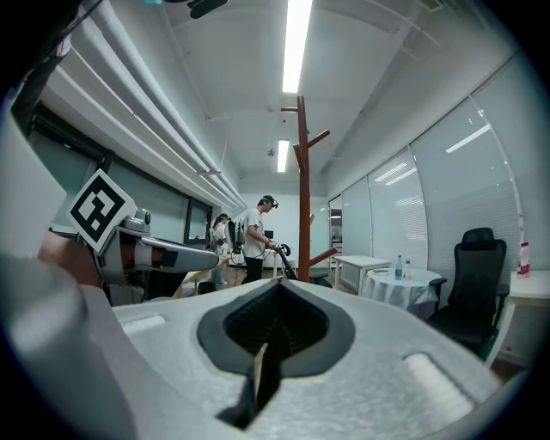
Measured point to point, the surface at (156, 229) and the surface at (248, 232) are 148.1 centimetres apart.
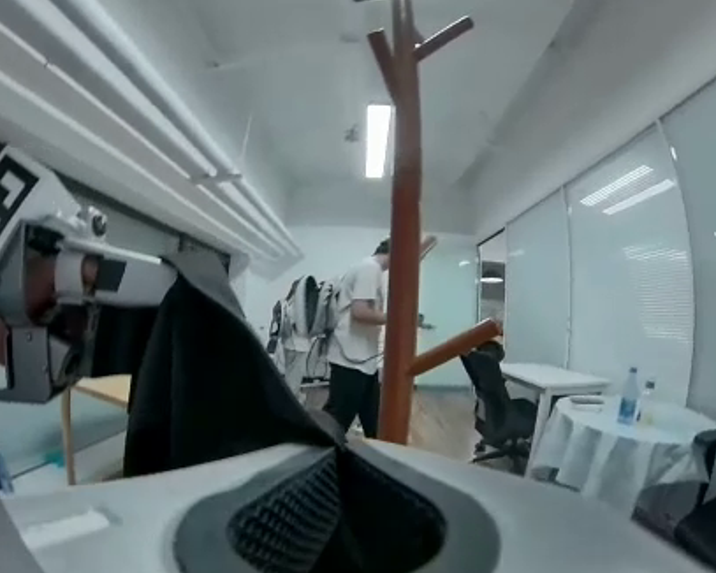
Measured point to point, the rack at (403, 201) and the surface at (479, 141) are 383.2 centimetres apart.
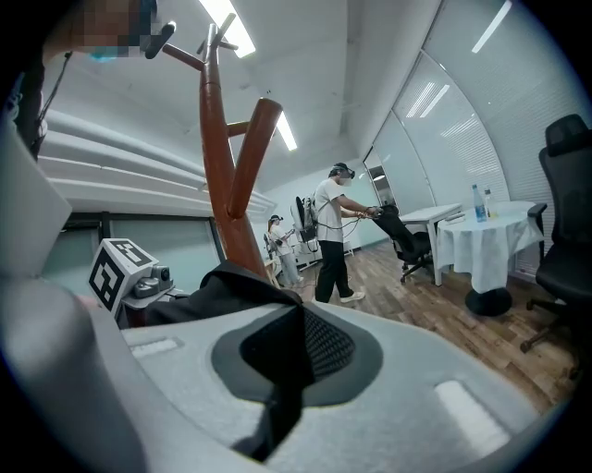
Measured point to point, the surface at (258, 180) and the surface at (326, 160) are 218.3 centimetres apart.
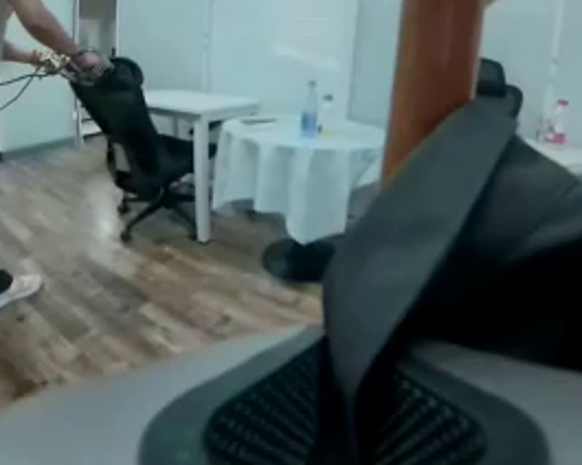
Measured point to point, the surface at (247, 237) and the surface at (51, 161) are 257.4 centimetres apart.
